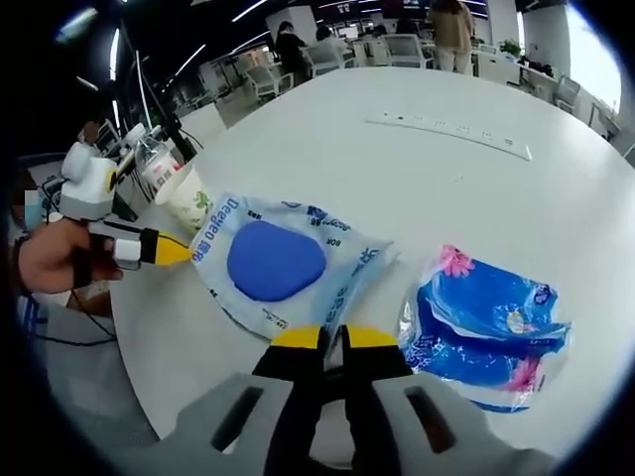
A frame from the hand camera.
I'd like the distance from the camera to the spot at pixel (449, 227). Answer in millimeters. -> Approximately 168 mm.
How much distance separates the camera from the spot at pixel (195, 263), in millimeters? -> The depth is 210 mm.
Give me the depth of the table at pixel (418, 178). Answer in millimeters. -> Roughly 214 mm.
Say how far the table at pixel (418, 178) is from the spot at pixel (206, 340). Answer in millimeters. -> approx 276 mm
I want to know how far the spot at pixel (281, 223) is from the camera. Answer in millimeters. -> Close to 212 mm.
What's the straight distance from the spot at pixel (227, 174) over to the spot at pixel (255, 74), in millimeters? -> Best guess: 3208 mm.
